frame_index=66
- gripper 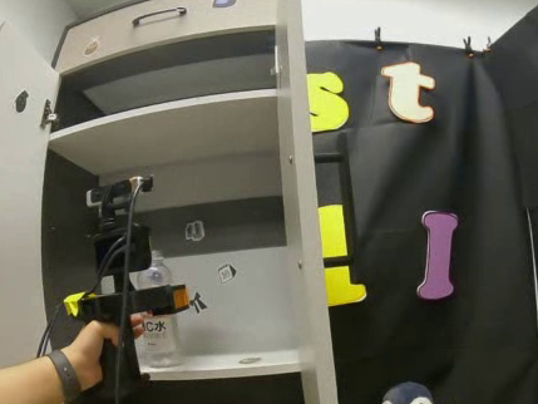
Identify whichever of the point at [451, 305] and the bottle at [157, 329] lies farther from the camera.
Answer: the point at [451, 305]
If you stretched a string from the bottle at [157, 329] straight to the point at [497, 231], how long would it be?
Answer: 96.6 cm
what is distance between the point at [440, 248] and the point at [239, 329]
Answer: 61.1 cm
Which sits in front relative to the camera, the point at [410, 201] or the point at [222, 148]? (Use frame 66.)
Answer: the point at [222, 148]
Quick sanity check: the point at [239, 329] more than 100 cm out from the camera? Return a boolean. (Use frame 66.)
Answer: false
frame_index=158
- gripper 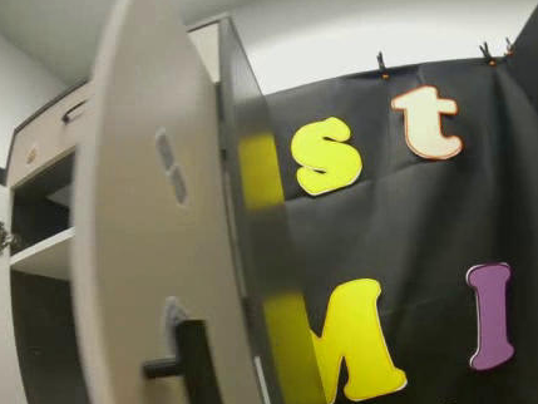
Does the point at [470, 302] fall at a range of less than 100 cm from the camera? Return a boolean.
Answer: true
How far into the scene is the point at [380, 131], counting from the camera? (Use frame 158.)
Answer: 91.9 cm
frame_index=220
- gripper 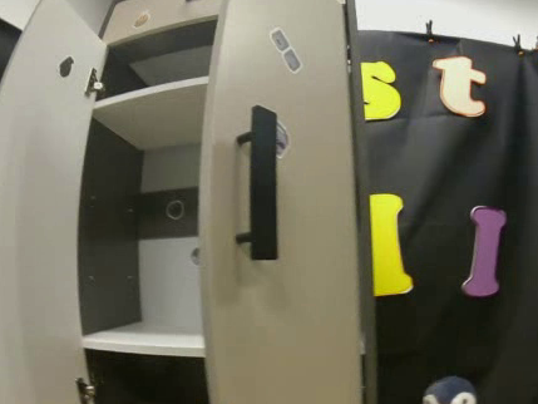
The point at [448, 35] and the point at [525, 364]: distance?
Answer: 123.4 cm
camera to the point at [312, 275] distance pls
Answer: 38.3 cm
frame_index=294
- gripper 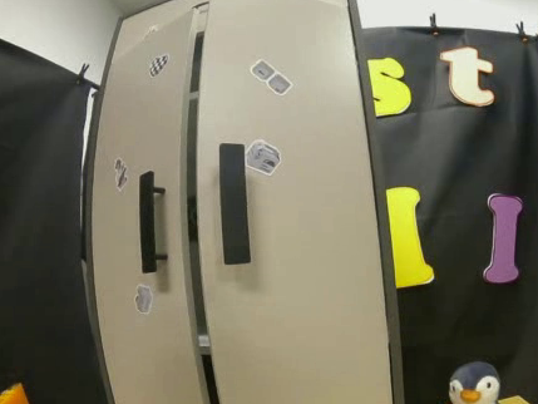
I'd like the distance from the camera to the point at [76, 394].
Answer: 84.8 cm
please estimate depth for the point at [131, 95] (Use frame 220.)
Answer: 58.6 cm
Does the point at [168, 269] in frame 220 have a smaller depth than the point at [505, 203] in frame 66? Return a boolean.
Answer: true
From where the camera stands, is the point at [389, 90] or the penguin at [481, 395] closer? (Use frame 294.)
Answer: the penguin at [481, 395]
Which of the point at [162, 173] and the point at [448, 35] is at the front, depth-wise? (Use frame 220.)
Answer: the point at [162, 173]
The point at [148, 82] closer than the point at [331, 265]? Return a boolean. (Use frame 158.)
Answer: true
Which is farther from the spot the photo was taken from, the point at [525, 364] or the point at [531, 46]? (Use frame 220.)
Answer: the point at [531, 46]
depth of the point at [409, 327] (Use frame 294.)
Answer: 90.5 cm
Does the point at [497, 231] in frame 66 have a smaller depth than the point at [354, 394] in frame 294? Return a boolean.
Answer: false
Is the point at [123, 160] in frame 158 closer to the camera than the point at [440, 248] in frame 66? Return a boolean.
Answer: true
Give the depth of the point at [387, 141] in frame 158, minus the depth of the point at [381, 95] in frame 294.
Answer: -13.7 cm
